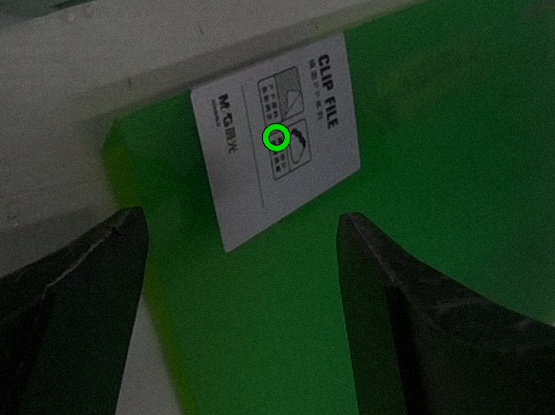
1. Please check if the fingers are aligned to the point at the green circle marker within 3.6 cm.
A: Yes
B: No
A
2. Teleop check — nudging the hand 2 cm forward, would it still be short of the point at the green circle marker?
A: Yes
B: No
A
